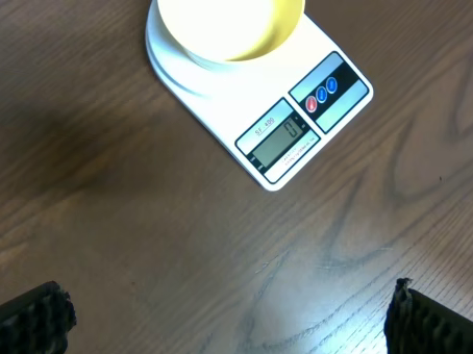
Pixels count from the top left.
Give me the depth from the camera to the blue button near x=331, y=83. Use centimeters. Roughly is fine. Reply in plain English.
It's 33cm away.
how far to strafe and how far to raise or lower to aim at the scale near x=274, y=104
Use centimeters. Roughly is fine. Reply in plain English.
Move the gripper 4cm right and 0cm up.
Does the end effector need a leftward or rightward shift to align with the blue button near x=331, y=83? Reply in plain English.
I'm going with right.
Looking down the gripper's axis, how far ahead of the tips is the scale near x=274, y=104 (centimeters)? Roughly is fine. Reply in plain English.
26cm more.
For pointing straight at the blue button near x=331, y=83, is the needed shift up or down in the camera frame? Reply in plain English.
That's a move up.
